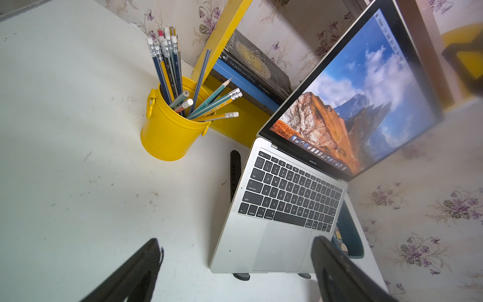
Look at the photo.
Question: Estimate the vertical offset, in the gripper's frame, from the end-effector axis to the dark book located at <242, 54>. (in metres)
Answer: The up/down move of the end effector in its own frame that lines it up with the dark book located at <242, 54> is 0.093 m up.

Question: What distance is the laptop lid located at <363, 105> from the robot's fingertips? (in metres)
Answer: Right now, the laptop lid located at <363, 105> is 0.277 m from the gripper tips.

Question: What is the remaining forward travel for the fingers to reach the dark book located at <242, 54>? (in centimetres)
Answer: The axial distance from the jaws to the dark book located at <242, 54> is 35.9 cm.

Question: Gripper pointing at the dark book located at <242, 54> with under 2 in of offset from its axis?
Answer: no

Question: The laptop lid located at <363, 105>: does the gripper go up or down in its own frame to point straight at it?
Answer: In the gripper's own frame, pointing straight at the laptop lid located at <363, 105> requires the gripper to move up.

